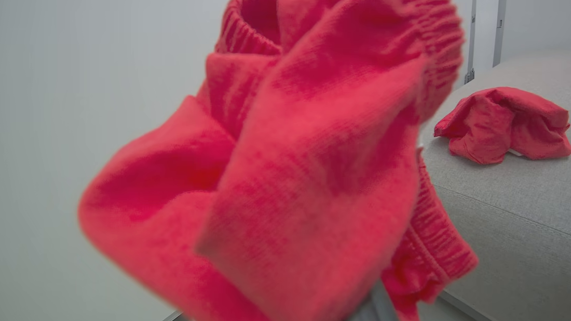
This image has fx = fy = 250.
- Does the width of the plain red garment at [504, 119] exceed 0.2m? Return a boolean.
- false
